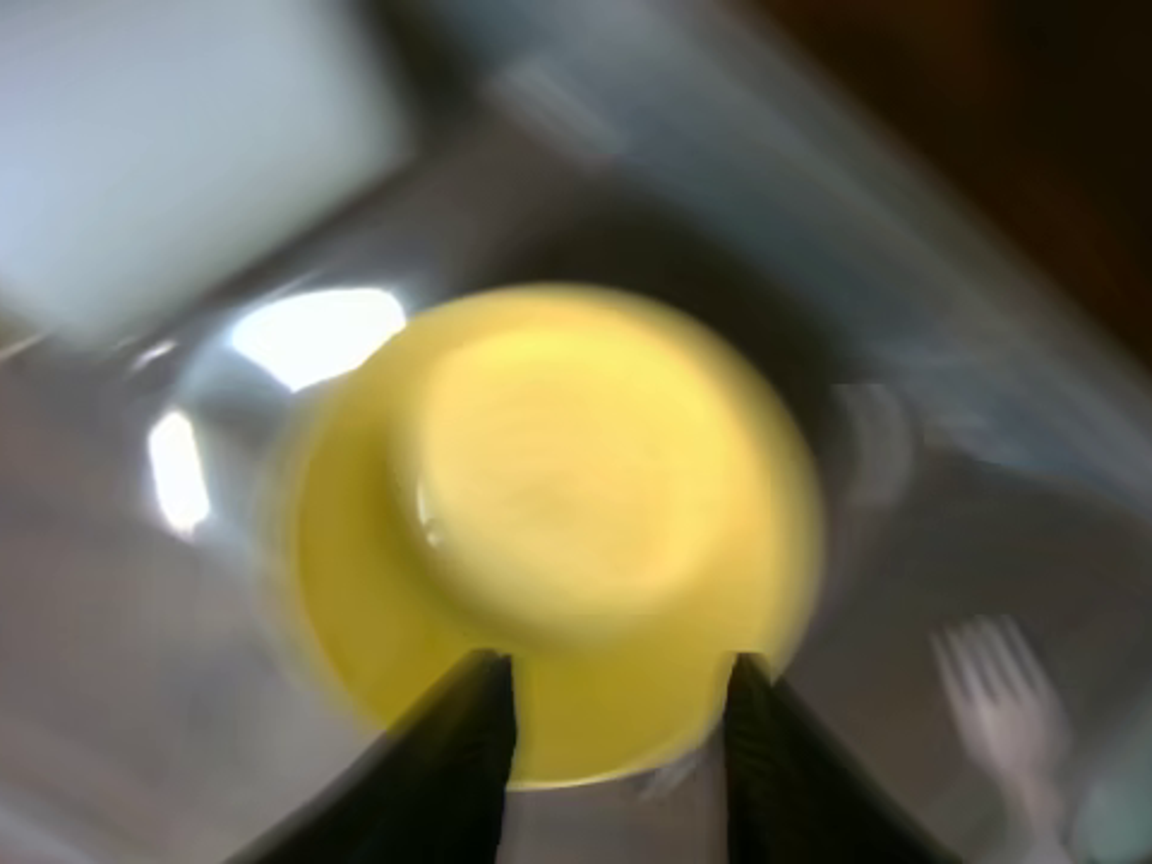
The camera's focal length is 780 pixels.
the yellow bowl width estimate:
139 mm
